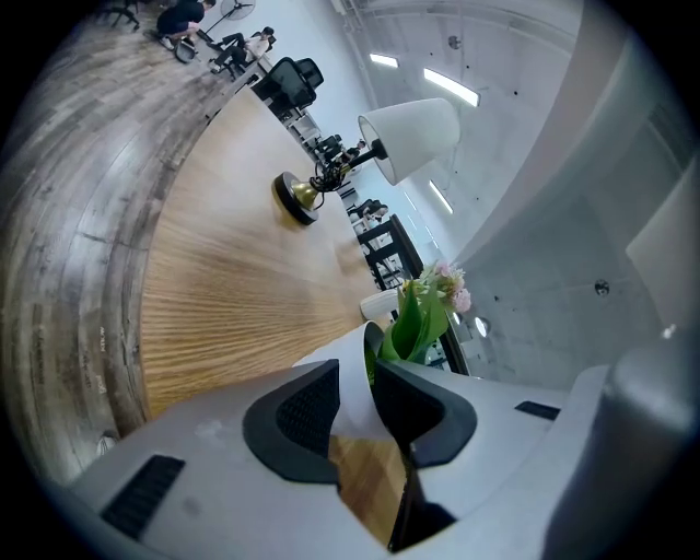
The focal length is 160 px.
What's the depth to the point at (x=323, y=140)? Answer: roughly 4.2 m
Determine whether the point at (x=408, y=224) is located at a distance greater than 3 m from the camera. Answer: yes
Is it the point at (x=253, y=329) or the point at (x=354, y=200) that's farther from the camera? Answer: the point at (x=354, y=200)
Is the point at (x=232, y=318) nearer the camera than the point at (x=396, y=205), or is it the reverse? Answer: the point at (x=232, y=318)
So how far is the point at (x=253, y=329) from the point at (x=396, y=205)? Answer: roughly 5.7 m
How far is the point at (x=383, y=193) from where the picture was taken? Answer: roughly 5.1 m
